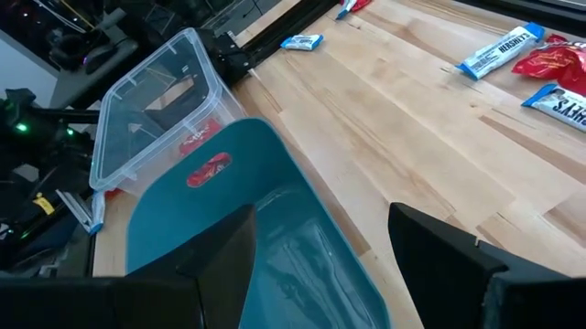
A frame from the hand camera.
- Would you say the red candy packet at <556, 60> is left or right of the gripper?
- Right
- So is the blue-and-white packet at <487, 59> left of the fingers, or right of them?
- Right
- How far forward along the tool axis does the blue-and-white packet at <487, 59> sit relative to the gripper's fingertips? Measure in cm.
- 27.1 cm
- Estimate how far from the lens the red candy packet at <556, 60> is. Measure in cm.
- 30.4 cm
